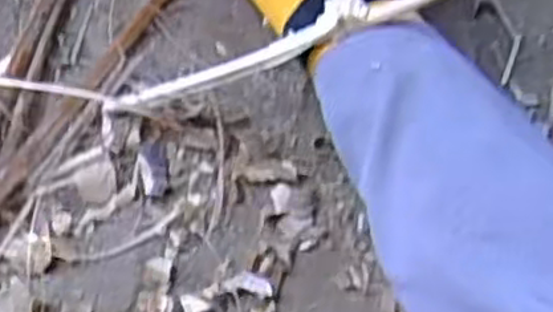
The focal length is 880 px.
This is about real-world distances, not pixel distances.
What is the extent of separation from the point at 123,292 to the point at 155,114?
113mm

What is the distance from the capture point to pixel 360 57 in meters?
0.493

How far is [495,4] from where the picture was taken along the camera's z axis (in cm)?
63.3

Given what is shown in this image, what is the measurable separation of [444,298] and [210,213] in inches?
6.94

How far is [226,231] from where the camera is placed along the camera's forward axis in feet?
1.829

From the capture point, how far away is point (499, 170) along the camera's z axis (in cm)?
43.2

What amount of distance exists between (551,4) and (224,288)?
0.306m

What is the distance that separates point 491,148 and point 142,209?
215 mm

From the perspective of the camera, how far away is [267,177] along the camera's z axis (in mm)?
568

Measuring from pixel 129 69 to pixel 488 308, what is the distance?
10.49 inches

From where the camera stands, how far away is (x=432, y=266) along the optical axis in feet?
1.441

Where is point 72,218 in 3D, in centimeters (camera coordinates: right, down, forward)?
(-12.6, 3.8, 53.2)

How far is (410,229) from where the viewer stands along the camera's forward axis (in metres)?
0.451

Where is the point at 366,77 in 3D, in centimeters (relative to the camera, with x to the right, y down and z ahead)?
(4.7, -4.1, 48.7)

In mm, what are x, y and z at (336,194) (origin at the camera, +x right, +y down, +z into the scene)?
(37, 25, 579)

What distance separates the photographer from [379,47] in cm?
48.6

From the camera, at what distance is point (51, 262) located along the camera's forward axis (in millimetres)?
521

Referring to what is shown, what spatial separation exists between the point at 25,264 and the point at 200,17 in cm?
19.7
